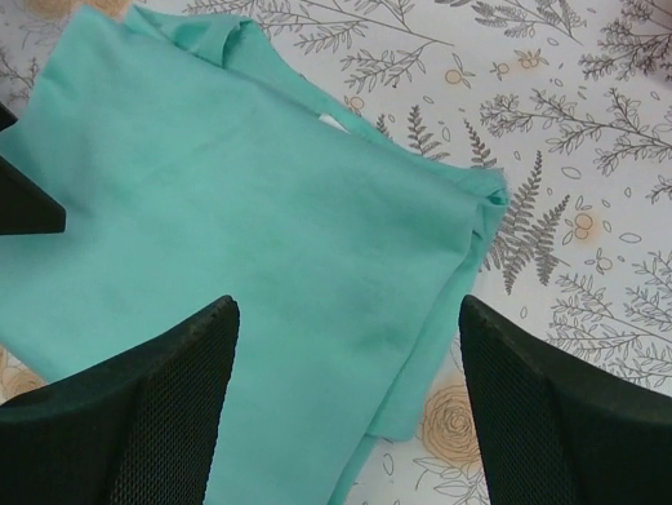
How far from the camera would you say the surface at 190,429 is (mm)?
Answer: 107
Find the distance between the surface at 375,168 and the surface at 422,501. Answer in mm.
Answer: 174
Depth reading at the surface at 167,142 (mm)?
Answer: 279
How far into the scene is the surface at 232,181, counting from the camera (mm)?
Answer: 271
